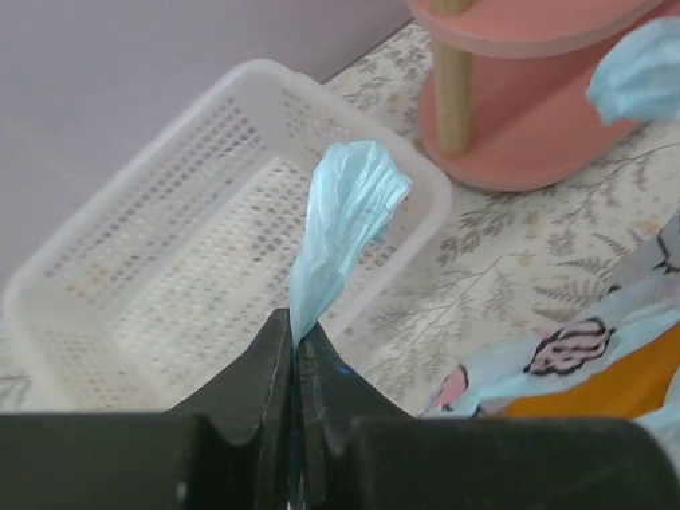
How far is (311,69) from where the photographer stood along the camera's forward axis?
2.012 ft

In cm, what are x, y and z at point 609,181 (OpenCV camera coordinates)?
(24.5, -6.7, 49.7)

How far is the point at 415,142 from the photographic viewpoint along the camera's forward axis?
1.819ft

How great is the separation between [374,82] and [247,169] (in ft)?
0.58

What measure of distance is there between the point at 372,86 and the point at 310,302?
0.52m

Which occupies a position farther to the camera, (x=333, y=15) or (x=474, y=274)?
(x=333, y=15)

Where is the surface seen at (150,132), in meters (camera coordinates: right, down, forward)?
(-0.201, -0.130, 0.546)

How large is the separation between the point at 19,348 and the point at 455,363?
0.37 meters

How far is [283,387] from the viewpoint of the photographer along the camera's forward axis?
0.09 metres

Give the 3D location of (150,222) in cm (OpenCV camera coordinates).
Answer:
(-19.2, -3.3, 52.1)

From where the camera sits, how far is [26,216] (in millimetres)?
523

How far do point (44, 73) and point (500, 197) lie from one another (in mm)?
427

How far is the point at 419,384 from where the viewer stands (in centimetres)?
45.6

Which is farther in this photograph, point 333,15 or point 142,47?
point 333,15

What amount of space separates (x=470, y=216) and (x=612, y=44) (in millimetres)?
214

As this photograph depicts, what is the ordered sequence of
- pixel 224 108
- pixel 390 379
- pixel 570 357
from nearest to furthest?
pixel 570 357
pixel 390 379
pixel 224 108

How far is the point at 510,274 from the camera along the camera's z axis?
0.48m

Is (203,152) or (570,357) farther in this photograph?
(203,152)

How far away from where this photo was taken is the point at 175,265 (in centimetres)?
54.9

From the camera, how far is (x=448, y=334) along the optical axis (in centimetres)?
46.9

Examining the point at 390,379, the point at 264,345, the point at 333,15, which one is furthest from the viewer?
the point at 333,15

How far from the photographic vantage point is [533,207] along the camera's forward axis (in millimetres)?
502

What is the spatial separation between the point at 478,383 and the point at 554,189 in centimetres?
31.9
